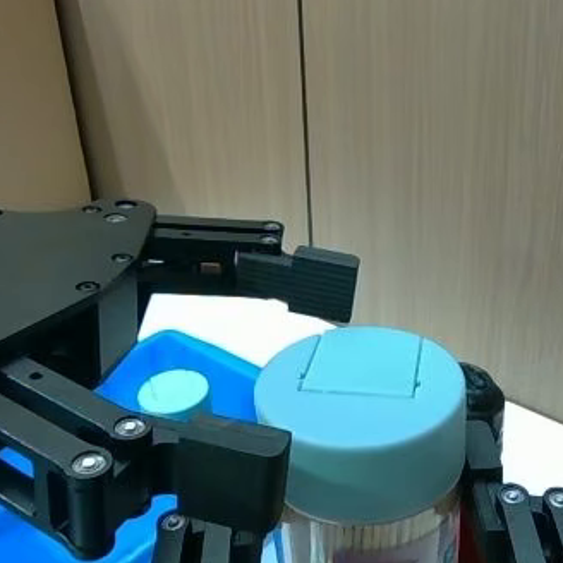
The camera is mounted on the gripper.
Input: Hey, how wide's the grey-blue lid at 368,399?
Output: approx. 39 mm
